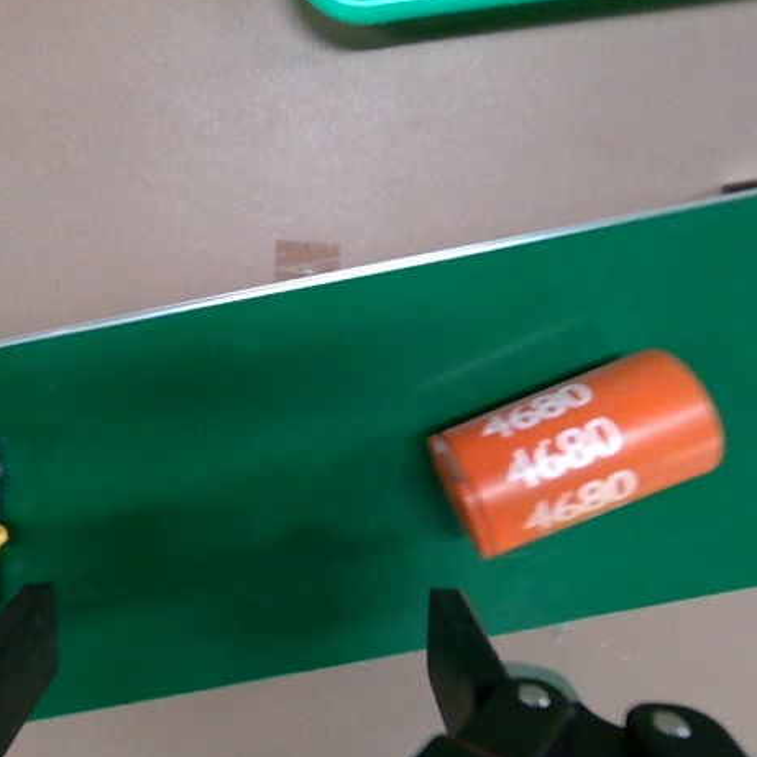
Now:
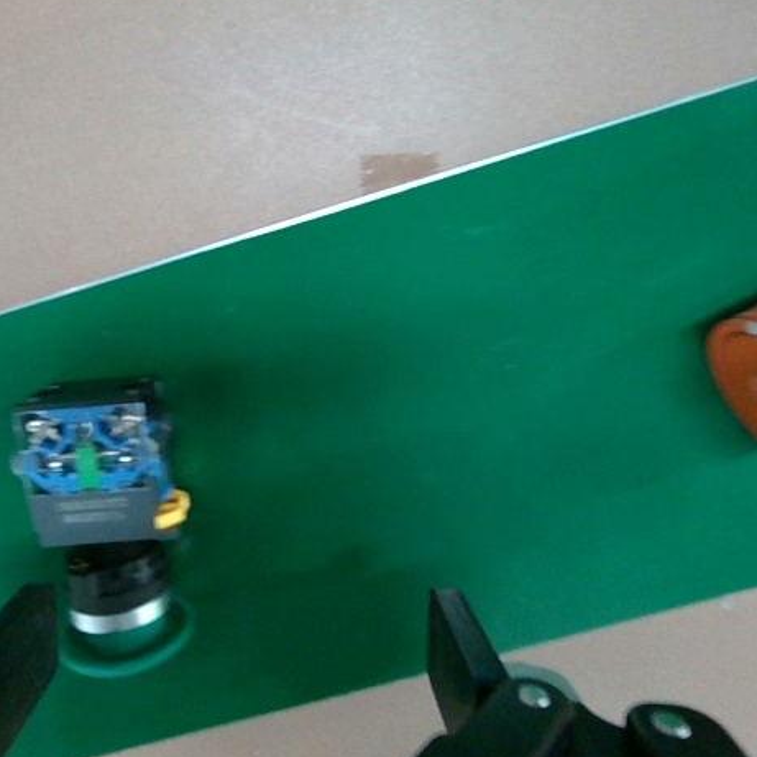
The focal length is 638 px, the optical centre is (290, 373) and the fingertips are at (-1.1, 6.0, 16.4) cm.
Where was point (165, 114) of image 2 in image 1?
[108, 188]
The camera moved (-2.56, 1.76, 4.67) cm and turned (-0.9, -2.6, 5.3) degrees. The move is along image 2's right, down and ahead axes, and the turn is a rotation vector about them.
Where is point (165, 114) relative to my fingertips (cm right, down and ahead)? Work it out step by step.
Match in image 1: (108, 188)
Lens distortion: small
Without the rotation = (108, 188) rotated by (0.9, 2.6, -5.3) degrees = (122, 196)
Disparity in y = 196 - 114 = 82 px
Pixels from centre = 196 - 373 = -177 px
Depth = (focal length * move down - pixels from centre * move ahead) / disparity = (638 * 1.76 - (-177) * 4.67) / 82 = (1122.88 - (-826.59)) / 82 = 1949.47 / 82 = 23.8 cm
Right of the camera = (x - centre x) * depth / focal length = (165 - 290) * 23.8 / 638 = -4.7 cm
Down from the camera = (y - centre y) * depth / focal length = (114 - 373) * 23.8 / 638 = -9.7 cm
From the fingertips = (right, down, depth) - fingertips = (-4.7, -9.7, 23.8) - (-1.1, 6.0, 16.4) = (-3.6, -15.7, 7.4) cm
Is that point where the fingertips would close? no
